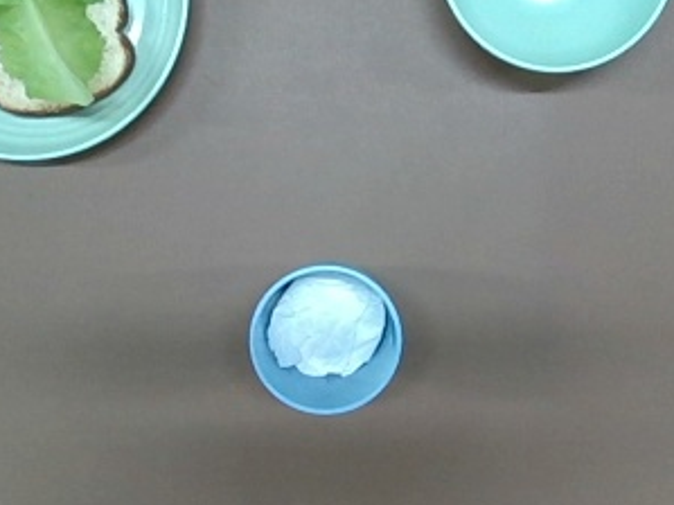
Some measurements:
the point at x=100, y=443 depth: 569 mm.
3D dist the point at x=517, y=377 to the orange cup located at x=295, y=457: Not in this picture.
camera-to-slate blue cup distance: 509 mm.
